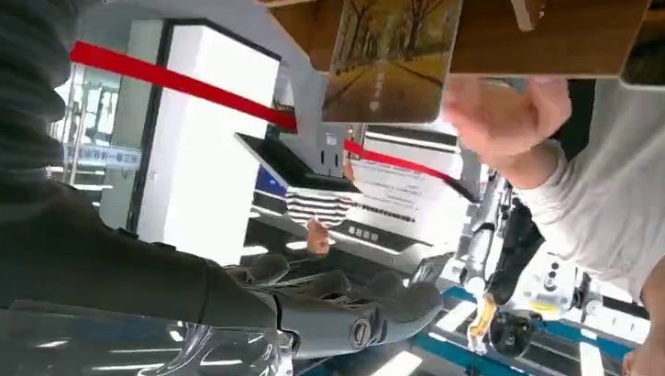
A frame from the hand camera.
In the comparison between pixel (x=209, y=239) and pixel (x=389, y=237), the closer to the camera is pixel (x=209, y=239).
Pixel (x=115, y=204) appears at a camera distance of 11.7 ft.
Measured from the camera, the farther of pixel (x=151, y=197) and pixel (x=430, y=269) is pixel (x=430, y=269).
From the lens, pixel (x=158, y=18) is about 11.3 ft away.
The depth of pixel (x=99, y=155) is 10.8 ft.
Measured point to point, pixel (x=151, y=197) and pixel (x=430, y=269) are 11.9 ft apart.
